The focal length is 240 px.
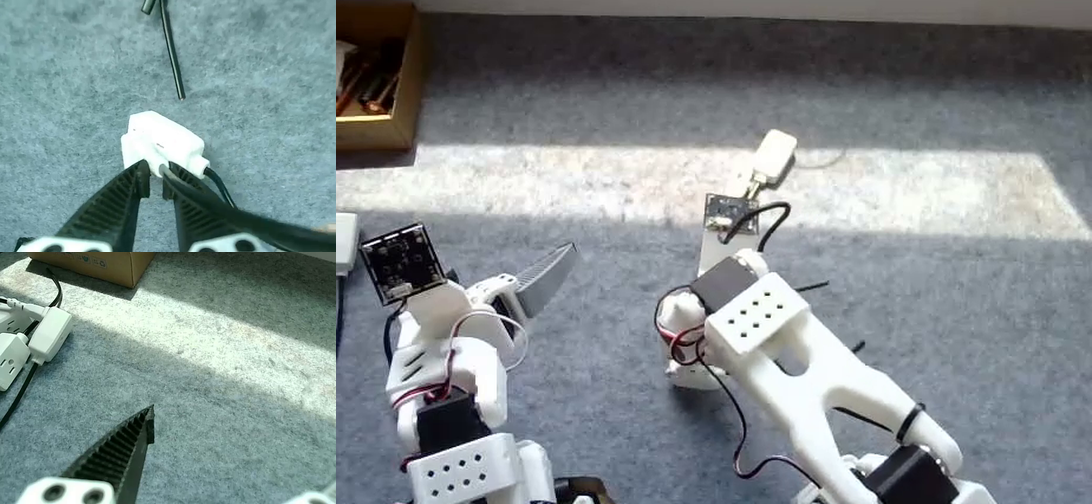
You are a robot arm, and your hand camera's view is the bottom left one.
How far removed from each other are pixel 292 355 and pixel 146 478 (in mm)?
198

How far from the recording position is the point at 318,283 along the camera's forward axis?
0.325 metres

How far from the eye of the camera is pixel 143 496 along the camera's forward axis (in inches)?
7.11

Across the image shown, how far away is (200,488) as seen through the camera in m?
0.186

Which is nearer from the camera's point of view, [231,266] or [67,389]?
[67,389]

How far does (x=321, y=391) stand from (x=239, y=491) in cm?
13.4

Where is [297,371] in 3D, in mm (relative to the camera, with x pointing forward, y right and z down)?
(248, 135, -7)

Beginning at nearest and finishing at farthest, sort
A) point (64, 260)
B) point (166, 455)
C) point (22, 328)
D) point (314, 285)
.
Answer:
point (166, 455) < point (22, 328) < point (64, 260) < point (314, 285)

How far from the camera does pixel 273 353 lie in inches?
10.16

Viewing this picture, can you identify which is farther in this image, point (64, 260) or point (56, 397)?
point (64, 260)

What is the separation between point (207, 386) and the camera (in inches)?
9.13

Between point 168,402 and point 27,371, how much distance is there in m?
0.137

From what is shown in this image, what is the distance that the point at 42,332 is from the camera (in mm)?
216

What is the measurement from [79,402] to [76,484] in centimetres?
15.4

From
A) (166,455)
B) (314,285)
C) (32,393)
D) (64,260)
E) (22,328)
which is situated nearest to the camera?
(166,455)

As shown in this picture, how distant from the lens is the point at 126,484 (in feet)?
0.266

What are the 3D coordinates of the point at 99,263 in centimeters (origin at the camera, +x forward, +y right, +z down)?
(27.9, -8.0, -13.5)

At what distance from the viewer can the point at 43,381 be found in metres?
0.224

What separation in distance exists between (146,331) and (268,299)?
0.536 feet

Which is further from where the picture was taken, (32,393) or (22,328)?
(22,328)

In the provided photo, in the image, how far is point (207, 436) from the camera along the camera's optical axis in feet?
0.679

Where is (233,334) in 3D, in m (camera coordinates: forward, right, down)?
(0.268, 0.074, -0.049)

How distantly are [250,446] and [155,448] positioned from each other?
81 millimetres
